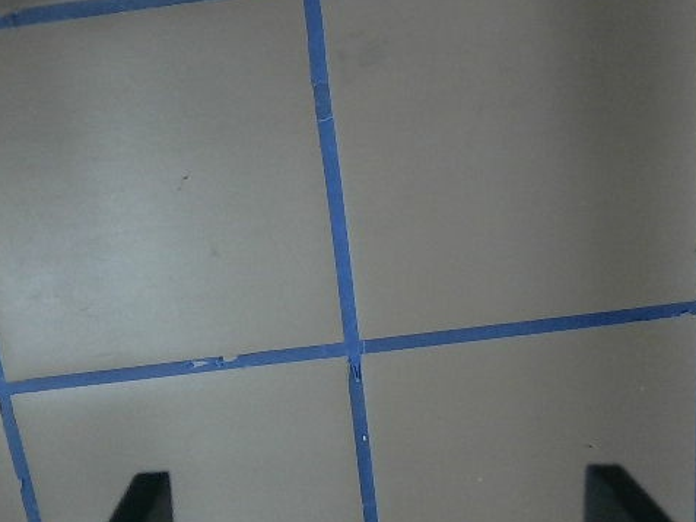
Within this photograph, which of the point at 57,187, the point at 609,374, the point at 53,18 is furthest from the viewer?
the point at 609,374

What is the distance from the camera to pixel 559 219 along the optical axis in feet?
1.458

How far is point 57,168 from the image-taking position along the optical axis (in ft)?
1.394

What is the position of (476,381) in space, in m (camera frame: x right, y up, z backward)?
(0.088, -0.083, -0.474)

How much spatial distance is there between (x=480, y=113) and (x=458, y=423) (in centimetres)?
21.5

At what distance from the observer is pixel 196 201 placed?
43.4 cm

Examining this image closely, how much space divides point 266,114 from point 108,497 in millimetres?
299

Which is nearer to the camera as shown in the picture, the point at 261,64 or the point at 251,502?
the point at 261,64

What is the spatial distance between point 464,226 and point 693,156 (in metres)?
0.150

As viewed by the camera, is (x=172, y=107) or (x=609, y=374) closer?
(x=172, y=107)

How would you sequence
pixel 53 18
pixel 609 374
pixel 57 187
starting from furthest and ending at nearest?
pixel 609 374
pixel 57 187
pixel 53 18

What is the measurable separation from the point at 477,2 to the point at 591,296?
20.5 centimetres

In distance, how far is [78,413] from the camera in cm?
47.2

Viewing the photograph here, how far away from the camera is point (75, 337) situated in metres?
0.457

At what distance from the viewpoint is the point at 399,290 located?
45.4cm

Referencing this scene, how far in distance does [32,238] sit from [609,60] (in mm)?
382

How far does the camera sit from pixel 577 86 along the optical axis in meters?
0.421

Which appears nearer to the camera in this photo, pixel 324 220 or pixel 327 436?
pixel 324 220

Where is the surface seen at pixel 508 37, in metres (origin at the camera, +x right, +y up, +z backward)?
(0.097, 0.136, -0.412)

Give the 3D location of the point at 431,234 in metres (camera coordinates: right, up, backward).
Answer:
(0.054, 0.018, -0.444)

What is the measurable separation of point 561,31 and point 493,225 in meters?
0.125

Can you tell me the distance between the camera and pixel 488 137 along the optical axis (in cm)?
42.8

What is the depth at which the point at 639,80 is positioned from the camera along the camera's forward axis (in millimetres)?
421
